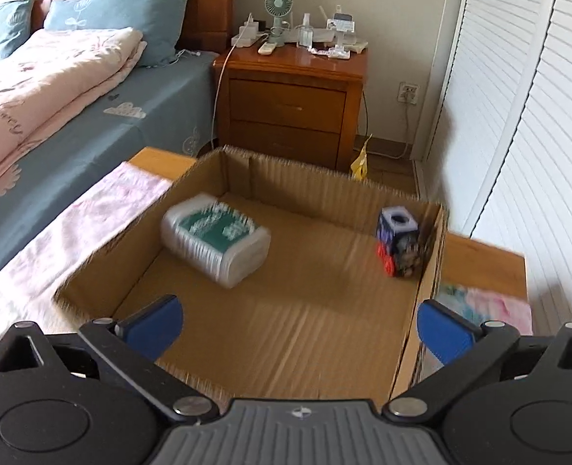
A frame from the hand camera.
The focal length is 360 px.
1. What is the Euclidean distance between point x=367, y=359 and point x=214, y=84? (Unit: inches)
43.2 inches
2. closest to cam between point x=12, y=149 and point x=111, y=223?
point x=111, y=223
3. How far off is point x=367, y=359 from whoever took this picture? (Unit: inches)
10.8 inches
